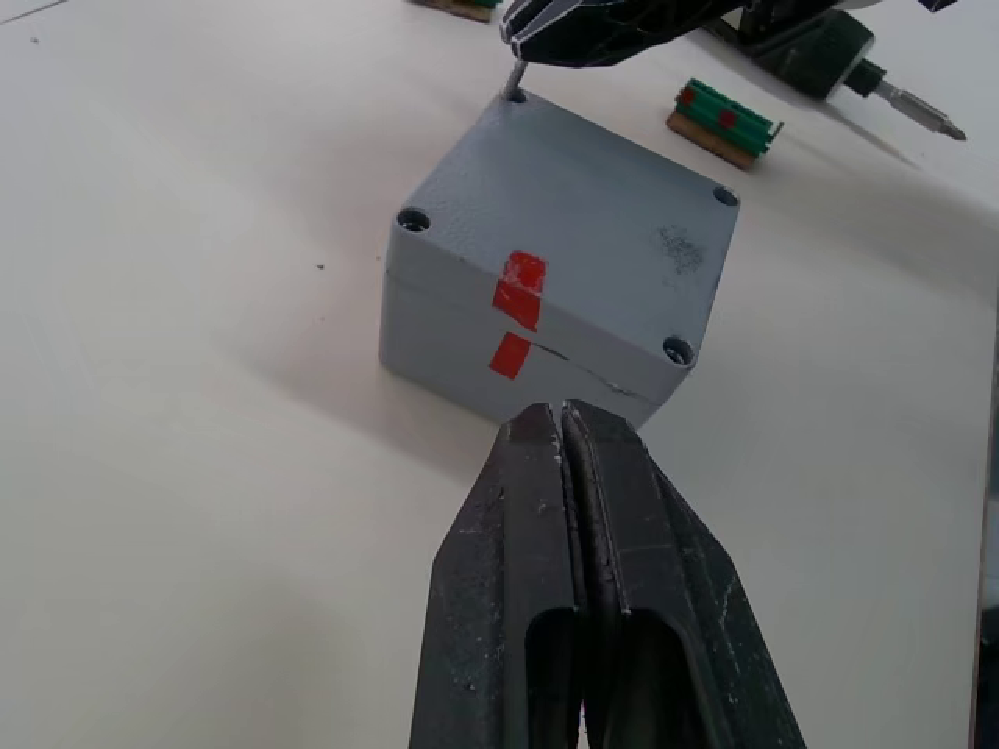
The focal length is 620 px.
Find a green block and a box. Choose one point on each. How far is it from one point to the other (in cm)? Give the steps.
Green block: pixel (720, 122), depth ≈ 28.4 cm
Box: pixel (554, 266), depth ≈ 14.7 cm
Difference across the image ≈ 12.7 cm
Depth difference = 28.4 − 14.7 = 13.7 cm
Total distance = √(difference across the image² + depth difference²) = √(12.7² + 13.7²) = 18.7 cm
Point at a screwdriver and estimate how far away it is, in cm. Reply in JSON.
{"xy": [840, 56], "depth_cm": 31.5}
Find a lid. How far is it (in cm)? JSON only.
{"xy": [581, 203], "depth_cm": 16.1}
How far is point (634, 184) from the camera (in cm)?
17.1
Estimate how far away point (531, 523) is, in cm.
6.6
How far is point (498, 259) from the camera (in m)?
0.144
